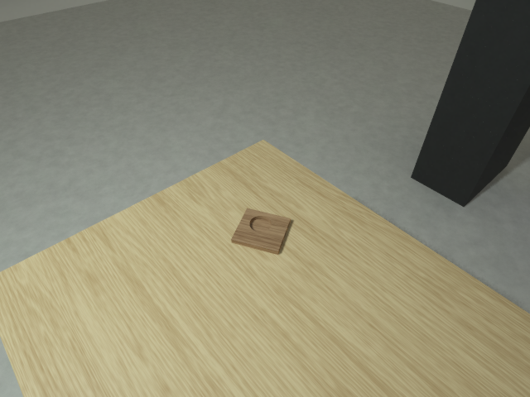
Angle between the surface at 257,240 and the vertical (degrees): 90
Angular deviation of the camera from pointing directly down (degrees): 46
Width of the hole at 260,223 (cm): 4.8
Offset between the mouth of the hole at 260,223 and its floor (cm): 1.0
